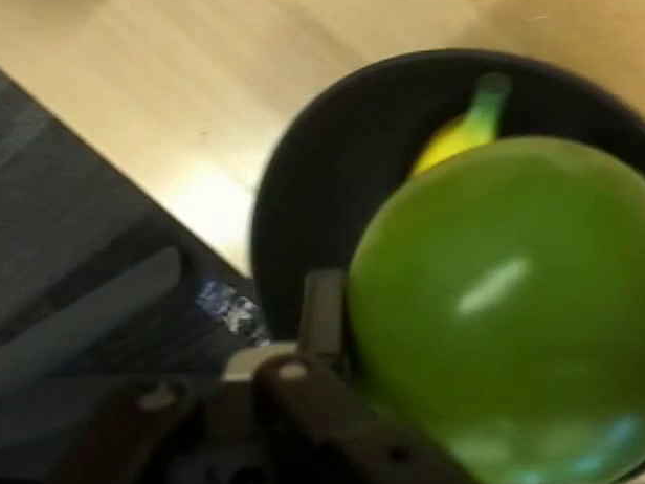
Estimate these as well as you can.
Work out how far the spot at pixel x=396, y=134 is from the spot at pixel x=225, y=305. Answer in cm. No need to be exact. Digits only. 121
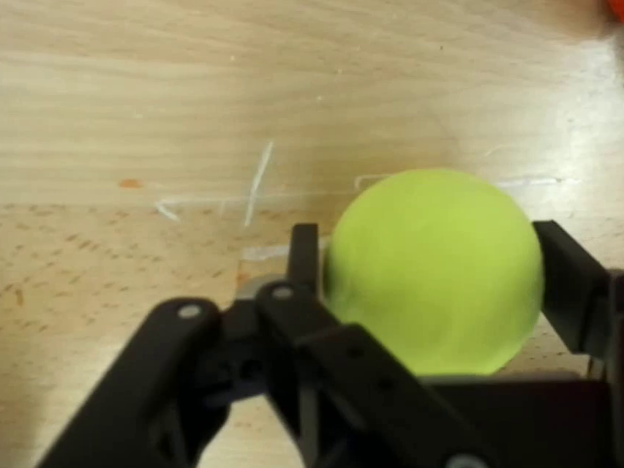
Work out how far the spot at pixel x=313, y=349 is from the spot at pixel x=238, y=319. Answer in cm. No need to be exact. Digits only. 3
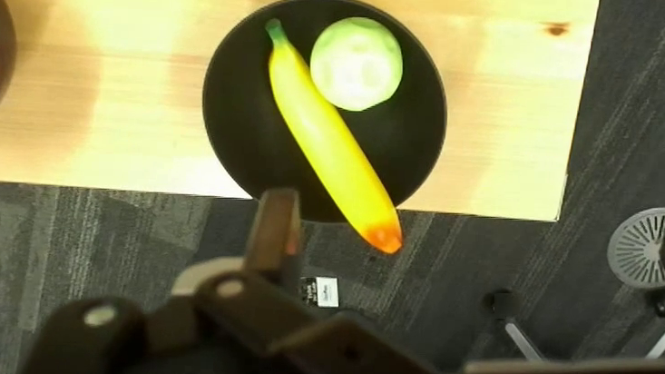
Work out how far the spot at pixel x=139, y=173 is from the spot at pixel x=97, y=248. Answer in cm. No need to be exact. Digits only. 119
